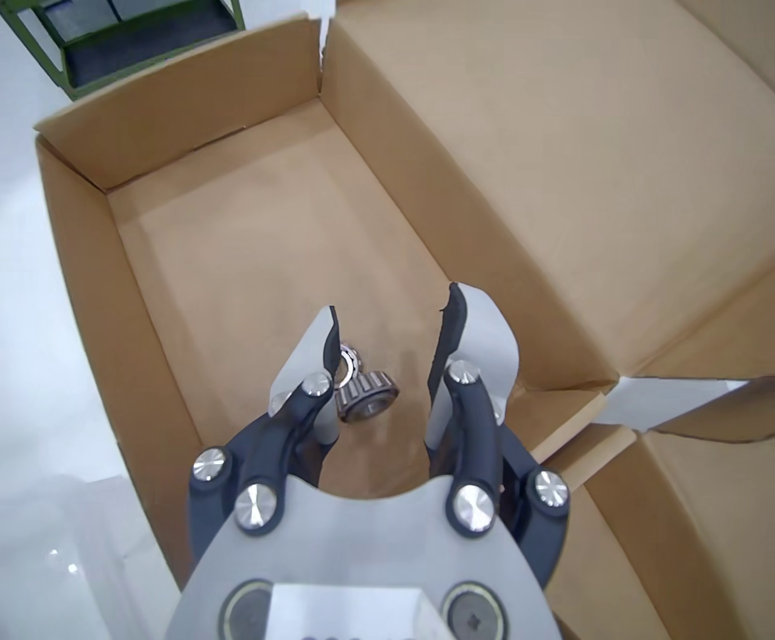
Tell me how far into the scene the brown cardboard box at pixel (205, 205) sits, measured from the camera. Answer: around 219 millimeters
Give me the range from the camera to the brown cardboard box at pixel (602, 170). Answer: around 147 millimeters
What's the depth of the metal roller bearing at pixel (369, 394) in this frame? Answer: around 155 millimeters
